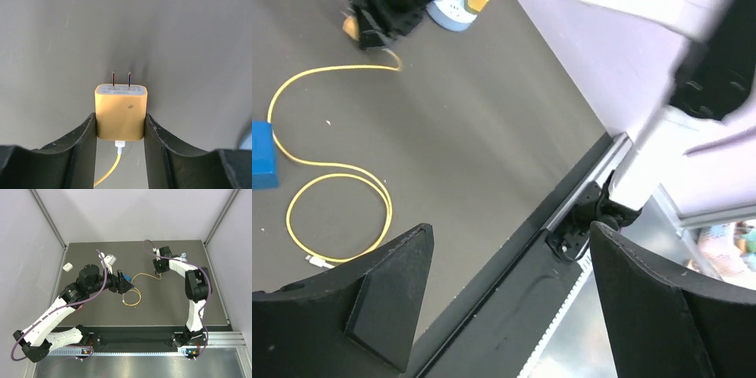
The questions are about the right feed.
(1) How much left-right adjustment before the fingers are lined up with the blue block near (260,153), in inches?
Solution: 10.2 in left
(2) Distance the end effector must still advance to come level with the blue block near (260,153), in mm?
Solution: Around 147 mm
